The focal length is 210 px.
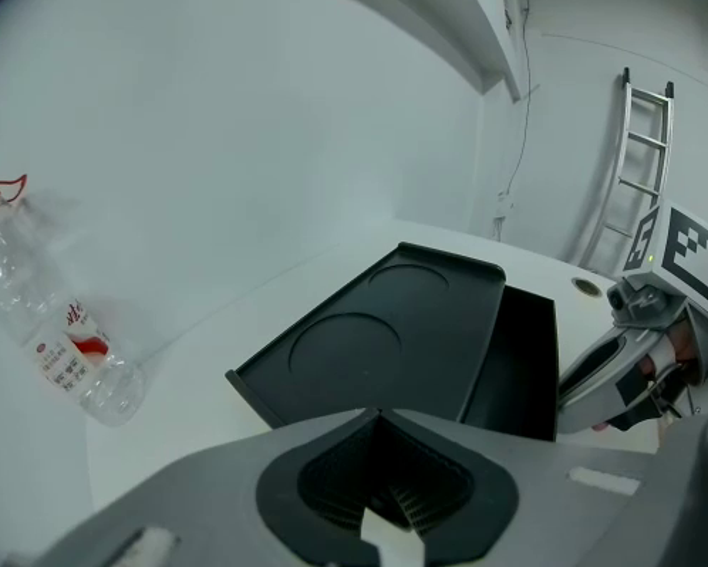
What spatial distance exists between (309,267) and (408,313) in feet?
0.925

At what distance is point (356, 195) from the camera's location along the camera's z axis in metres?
0.486

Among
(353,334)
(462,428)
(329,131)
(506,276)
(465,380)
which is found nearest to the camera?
(462,428)

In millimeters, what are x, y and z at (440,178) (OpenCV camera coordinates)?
(323, -414, 759)

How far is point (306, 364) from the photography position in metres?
0.140

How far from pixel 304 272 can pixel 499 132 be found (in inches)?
64.29

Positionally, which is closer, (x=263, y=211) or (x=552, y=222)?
(x=263, y=211)

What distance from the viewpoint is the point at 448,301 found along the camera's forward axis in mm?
182

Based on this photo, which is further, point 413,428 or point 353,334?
point 353,334

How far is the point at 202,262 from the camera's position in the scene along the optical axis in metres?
0.290

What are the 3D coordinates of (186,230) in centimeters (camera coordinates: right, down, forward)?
(-23.1, -7.7, 26.1)

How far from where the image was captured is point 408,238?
496 millimetres

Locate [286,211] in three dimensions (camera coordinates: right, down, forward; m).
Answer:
(-0.120, -0.130, 0.373)

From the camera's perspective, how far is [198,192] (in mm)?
257

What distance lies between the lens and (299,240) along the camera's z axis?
41.6cm

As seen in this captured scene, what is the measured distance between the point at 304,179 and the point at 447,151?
0.661m

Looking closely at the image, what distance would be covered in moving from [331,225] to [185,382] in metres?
0.385

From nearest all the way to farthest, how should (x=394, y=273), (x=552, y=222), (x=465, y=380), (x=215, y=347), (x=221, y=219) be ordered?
(x=465, y=380) < (x=394, y=273) < (x=215, y=347) < (x=221, y=219) < (x=552, y=222)

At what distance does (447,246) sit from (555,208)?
1.798m

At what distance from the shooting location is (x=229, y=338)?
0.894 ft

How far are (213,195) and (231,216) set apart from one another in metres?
0.041

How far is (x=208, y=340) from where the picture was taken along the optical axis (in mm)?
274

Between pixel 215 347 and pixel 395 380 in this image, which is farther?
pixel 215 347
